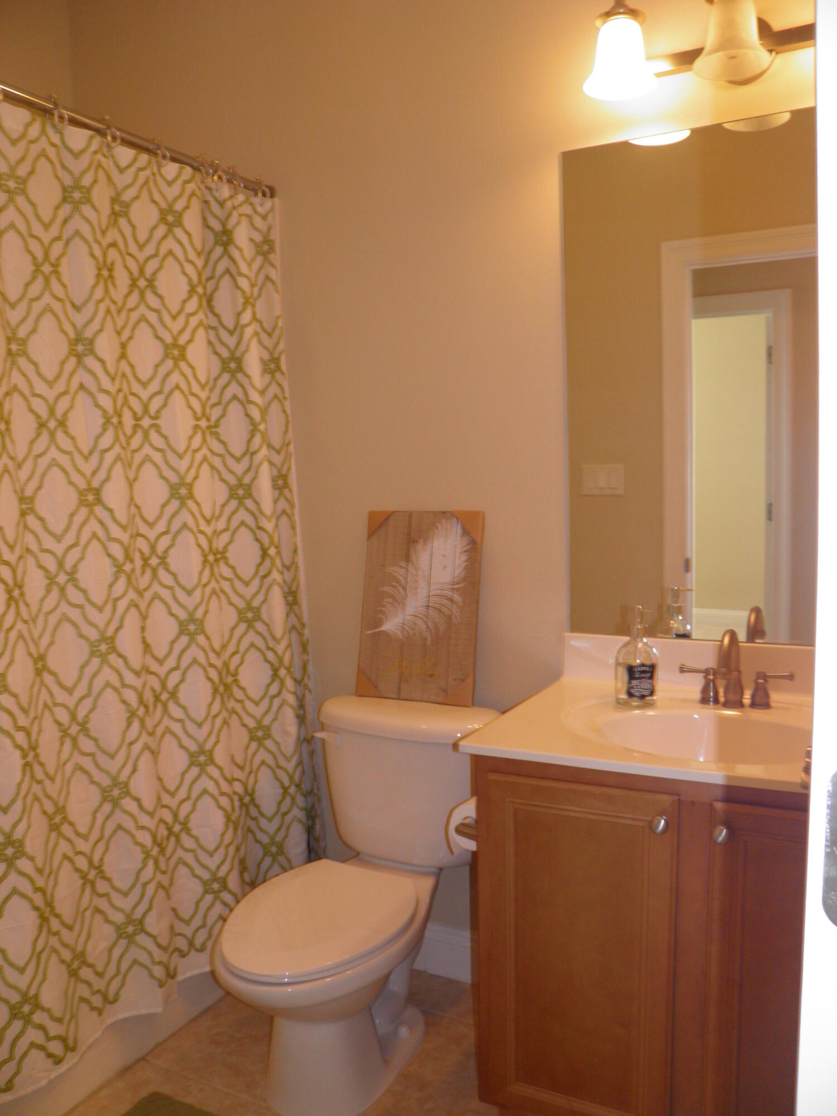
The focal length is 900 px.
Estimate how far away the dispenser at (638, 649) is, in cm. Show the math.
Edge pixels: (636, 605), (636, 706)
Real size ≈ 20.4 cm
Apparent size = 706 - 605 = 101 px
Depth = focal length * real size / apparent size = 900 * 20.4 / 101 = 181.8 cm
